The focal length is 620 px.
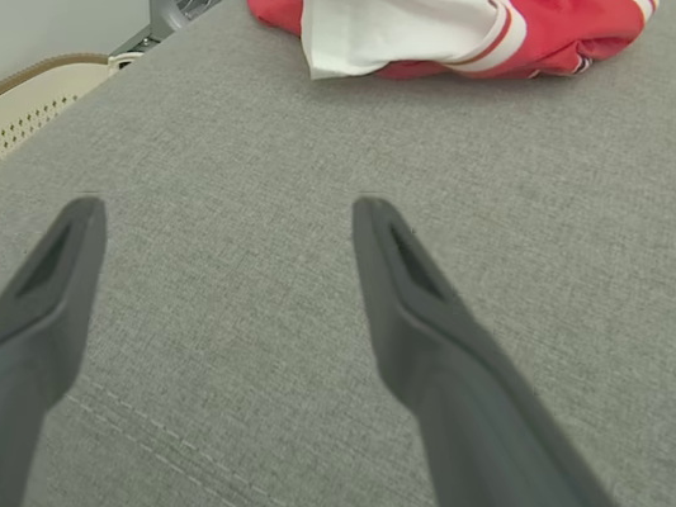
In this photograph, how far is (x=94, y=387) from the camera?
0.666ft

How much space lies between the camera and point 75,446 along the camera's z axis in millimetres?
200

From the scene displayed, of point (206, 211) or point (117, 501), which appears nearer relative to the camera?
point (117, 501)

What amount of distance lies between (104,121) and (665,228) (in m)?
0.244

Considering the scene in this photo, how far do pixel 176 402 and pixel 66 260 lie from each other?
0.429ft

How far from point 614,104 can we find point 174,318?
0.238 m

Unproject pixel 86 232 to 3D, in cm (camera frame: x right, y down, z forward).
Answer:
(-3.7, -0.3, 8.7)

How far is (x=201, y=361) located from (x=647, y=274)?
0.165m

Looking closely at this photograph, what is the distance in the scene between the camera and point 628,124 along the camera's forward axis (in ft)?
1.025

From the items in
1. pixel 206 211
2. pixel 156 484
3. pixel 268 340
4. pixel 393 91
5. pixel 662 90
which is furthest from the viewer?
pixel 662 90

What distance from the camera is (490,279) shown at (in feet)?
0.792

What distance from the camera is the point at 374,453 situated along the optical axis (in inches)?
7.91

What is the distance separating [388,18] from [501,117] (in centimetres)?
7.1

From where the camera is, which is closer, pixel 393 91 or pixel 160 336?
pixel 160 336

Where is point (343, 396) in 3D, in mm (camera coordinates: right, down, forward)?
(1, 45, 209)

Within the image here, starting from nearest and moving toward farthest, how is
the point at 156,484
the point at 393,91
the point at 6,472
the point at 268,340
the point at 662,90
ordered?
the point at 6,472 → the point at 156,484 → the point at 268,340 → the point at 393,91 → the point at 662,90

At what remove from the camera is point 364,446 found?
20.2cm

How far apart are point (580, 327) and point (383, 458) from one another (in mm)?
84

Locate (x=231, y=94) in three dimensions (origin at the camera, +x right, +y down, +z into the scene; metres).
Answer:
(-0.052, -0.079, 0.300)

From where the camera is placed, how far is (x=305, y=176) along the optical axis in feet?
0.861

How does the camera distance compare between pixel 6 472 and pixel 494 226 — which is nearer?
pixel 6 472

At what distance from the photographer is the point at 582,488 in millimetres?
70

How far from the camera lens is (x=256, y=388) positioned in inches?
8.14
